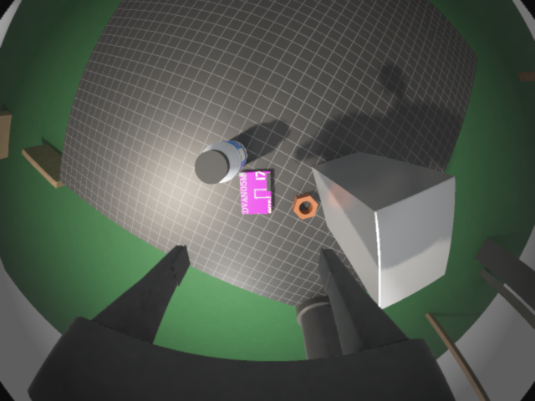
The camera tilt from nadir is 18 degrees.
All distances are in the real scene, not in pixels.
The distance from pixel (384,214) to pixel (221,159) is 133 mm.
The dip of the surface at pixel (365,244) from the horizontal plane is 90 degrees.
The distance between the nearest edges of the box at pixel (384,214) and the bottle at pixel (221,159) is 94 mm.
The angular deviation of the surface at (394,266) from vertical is 90 degrees.
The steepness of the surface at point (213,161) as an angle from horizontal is 0 degrees.
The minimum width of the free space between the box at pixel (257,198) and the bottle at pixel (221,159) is 5 mm.
